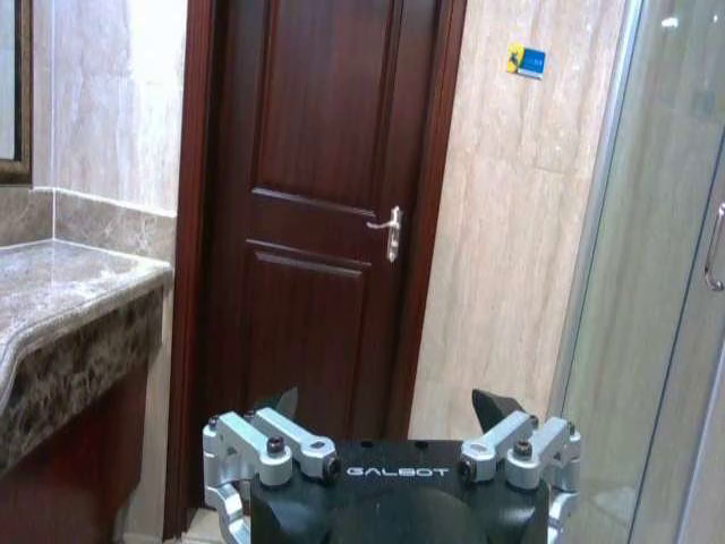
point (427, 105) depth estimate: 116.0 cm
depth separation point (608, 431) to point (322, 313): 24.8 cm
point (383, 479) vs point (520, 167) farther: point (520, 167)
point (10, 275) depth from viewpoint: 78.7 cm
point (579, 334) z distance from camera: 119.2 cm
